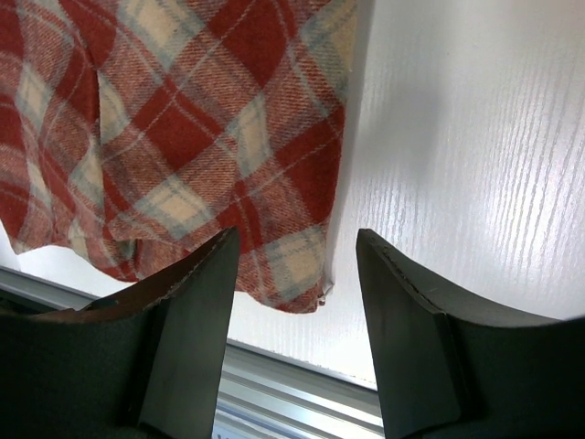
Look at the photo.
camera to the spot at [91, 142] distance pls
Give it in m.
0.269 metres from the camera.
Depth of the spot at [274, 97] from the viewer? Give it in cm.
About 20.0 centimetres.
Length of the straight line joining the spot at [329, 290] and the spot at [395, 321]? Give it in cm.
Close to 17.2 centimetres.
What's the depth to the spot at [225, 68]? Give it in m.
About 0.218 metres.
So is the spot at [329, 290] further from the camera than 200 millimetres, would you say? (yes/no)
yes
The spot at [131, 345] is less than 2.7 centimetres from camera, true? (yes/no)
no
